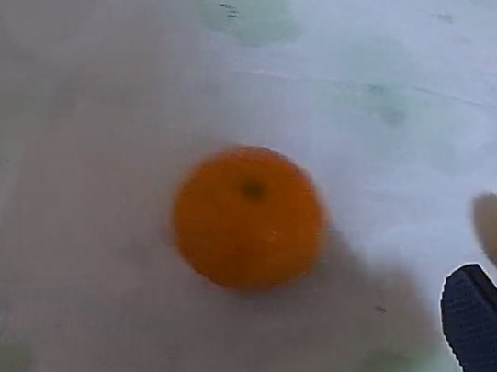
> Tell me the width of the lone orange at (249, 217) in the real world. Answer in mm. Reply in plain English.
A gripper closing on the lone orange at (249, 217) needs an opening of about 40 millimetres.
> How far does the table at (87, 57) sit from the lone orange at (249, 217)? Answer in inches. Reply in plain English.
Straight-line distance, the lone orange at (249, 217) to the table at (87, 57): 4 inches.
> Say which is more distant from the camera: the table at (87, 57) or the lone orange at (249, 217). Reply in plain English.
Of the table at (87, 57) and the lone orange at (249, 217), the one with the larger depth is the table.
